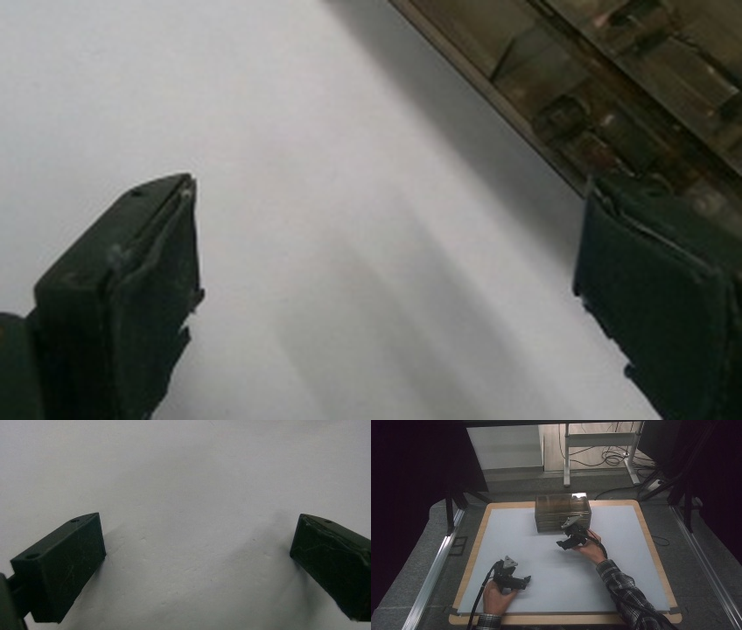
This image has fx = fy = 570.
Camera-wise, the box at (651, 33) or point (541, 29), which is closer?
box at (651, 33)
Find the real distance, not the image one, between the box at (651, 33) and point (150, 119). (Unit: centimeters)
11.8
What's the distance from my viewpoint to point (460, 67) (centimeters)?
16.4
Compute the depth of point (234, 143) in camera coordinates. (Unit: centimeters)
14.7
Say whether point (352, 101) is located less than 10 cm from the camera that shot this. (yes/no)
no
